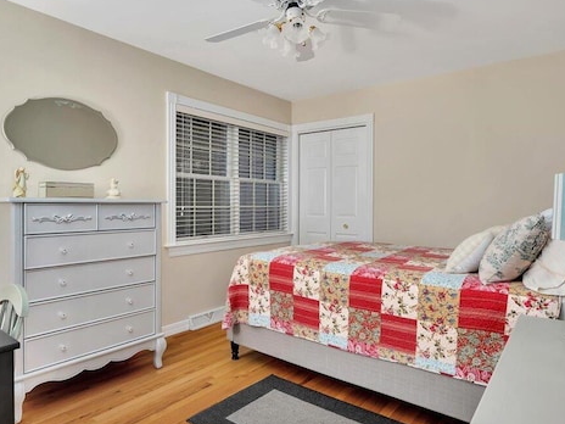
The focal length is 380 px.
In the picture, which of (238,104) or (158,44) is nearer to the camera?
(158,44)

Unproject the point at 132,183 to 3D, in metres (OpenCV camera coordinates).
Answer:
(-1.23, -0.24, 3.08)

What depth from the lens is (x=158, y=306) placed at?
271 centimetres

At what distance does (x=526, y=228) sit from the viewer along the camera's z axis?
1.86 meters

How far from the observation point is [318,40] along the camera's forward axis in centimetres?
224

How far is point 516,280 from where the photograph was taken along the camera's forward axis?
1.98m

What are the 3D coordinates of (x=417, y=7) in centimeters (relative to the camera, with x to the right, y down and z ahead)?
(87, -132, 245)

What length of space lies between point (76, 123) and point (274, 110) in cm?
238

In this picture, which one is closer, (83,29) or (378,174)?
(83,29)

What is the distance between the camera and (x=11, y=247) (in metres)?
2.01

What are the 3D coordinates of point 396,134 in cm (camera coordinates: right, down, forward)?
(120, -82, 401)

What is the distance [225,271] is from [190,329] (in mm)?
674

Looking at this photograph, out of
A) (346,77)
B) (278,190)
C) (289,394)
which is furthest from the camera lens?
(278,190)

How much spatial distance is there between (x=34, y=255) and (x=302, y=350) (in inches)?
66.8

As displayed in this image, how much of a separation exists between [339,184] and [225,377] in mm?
2583

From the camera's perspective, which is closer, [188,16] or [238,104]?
[188,16]

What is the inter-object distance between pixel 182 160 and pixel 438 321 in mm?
2560

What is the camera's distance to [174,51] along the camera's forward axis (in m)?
3.17

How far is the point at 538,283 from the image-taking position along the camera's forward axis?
182 centimetres

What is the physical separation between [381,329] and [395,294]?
0.22 meters

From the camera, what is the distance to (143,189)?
3163 mm

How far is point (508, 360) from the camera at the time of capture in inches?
43.5

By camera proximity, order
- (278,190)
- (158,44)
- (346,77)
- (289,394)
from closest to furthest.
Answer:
(289,394), (158,44), (346,77), (278,190)
